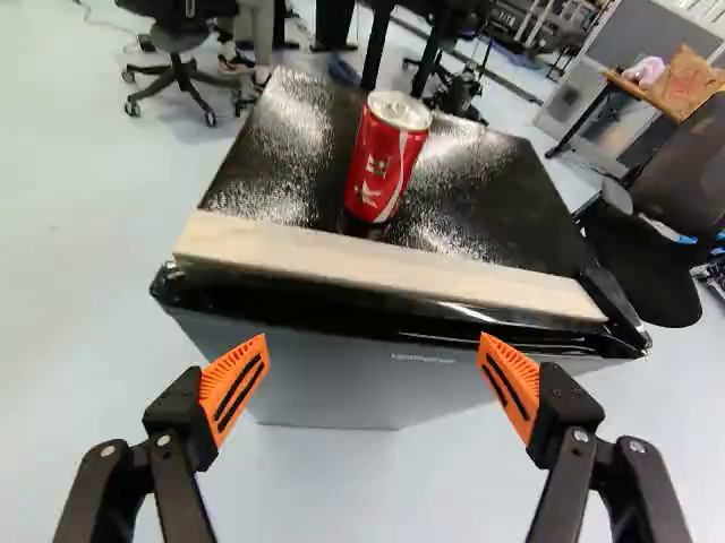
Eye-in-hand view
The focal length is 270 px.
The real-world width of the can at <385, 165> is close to 0.056 m.
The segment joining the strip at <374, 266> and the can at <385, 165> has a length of 0.087 m.
